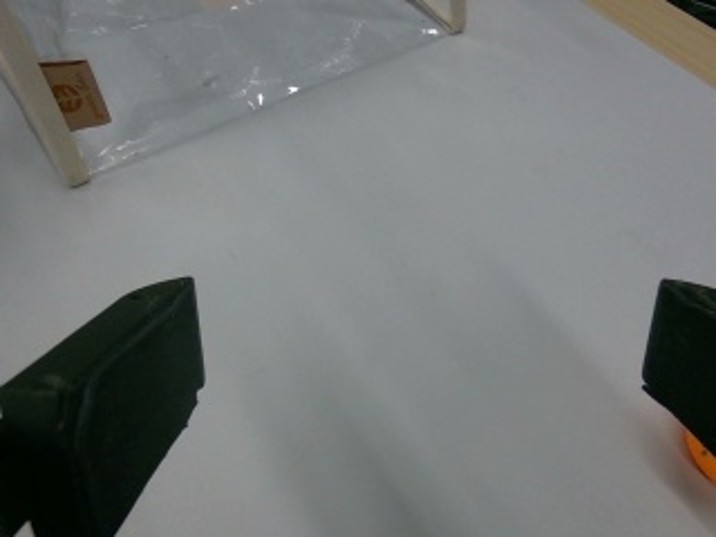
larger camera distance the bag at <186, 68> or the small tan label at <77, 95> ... The bag.
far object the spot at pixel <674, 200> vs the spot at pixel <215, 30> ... The spot at pixel <215, 30>.
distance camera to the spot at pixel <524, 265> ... 22.1 centimetres.
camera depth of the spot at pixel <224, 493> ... 17.2 centimetres.
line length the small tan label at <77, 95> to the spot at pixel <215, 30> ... 12.6 centimetres.
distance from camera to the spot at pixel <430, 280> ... 21.6 centimetres.
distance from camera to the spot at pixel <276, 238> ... 22.8 centimetres.
